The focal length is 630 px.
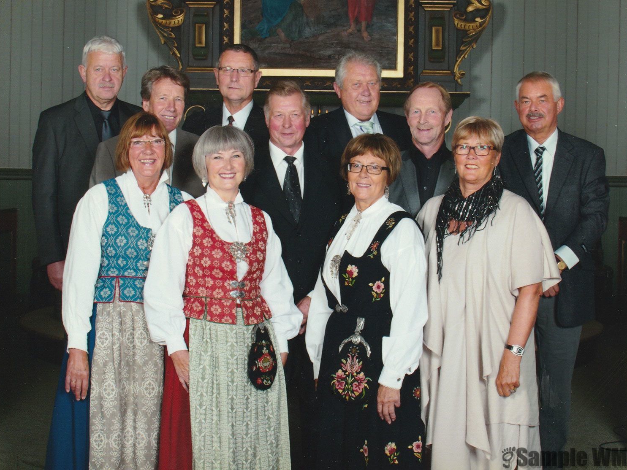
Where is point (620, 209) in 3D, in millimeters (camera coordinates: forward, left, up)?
(5698, -2782, 231)

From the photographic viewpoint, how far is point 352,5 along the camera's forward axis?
5695 millimetres

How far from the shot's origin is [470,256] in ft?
7.66

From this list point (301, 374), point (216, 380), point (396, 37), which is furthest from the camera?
point (396, 37)

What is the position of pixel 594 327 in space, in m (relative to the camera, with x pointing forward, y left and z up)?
(4.59, -2.05, -0.67)

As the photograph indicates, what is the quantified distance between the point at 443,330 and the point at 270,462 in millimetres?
804

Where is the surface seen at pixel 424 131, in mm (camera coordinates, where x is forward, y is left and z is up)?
(2896, -509, 479)

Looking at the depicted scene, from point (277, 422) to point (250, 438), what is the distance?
5.0 inches

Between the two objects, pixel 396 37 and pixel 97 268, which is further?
pixel 396 37

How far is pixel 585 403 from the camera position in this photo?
3.83 metres

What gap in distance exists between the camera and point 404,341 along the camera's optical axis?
7.14 ft

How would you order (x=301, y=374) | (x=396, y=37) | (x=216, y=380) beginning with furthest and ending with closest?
(x=396, y=37)
(x=301, y=374)
(x=216, y=380)

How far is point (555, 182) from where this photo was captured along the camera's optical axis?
294 cm

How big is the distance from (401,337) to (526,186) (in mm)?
1202

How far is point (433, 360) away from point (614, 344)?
9.58 feet

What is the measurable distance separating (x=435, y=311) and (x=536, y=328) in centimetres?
83

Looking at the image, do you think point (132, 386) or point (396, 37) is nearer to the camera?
point (132, 386)

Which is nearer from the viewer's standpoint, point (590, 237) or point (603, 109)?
point (590, 237)

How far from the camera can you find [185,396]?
2.23 m

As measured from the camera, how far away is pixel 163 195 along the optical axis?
2.44 meters

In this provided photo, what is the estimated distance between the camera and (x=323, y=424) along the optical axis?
7.57 ft

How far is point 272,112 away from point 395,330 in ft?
3.73

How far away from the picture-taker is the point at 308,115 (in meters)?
2.83
